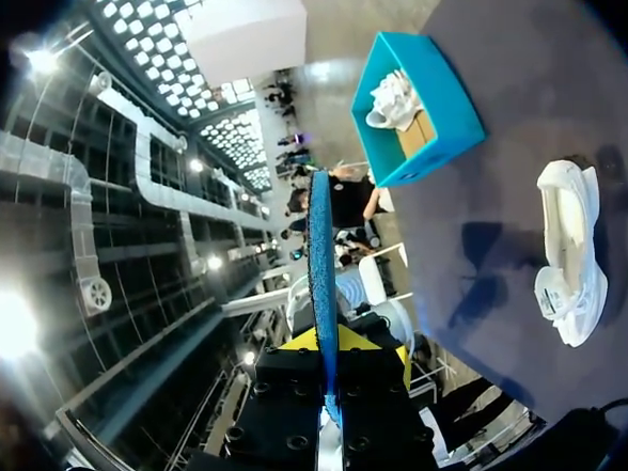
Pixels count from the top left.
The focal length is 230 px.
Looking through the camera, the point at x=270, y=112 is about 6.64 metres away.
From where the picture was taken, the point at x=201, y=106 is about 5.89 metres away.
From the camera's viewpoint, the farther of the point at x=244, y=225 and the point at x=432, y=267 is the point at x=244, y=225.
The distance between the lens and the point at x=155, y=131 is 4.85 metres.
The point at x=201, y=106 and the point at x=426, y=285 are 8.01 metres apart.
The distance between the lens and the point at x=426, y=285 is 0.77 metres.
